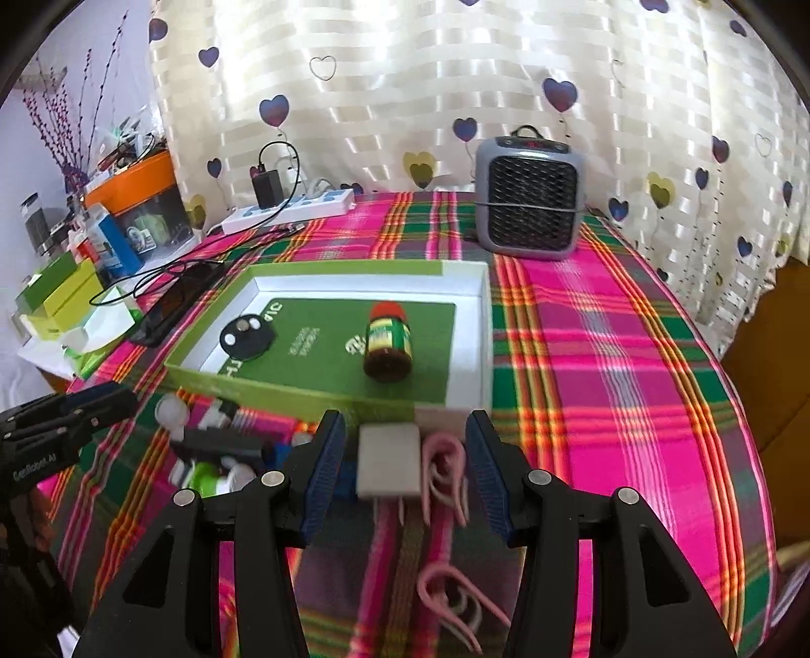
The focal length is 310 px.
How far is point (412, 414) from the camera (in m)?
0.159
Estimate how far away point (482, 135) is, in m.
0.437
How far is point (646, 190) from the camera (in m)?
0.424
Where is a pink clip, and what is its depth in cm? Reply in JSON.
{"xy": [446, 468], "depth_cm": 15.0}
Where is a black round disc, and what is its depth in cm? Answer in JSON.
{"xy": [247, 338], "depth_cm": 23.6}
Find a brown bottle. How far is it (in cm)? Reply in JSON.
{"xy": [388, 342], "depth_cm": 19.3}
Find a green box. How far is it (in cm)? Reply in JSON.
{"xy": [304, 393], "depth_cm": 16.6}
